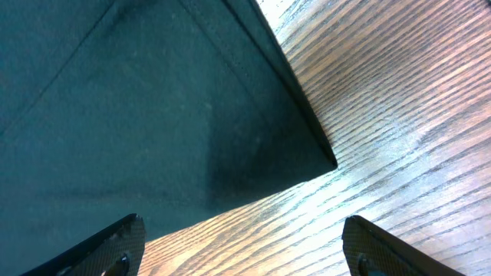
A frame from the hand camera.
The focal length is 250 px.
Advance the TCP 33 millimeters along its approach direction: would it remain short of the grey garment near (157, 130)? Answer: Yes
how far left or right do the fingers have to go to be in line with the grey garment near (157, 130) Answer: 2.2 inches to the left
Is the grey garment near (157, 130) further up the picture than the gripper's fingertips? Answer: Yes
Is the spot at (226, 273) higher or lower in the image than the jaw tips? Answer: Lower
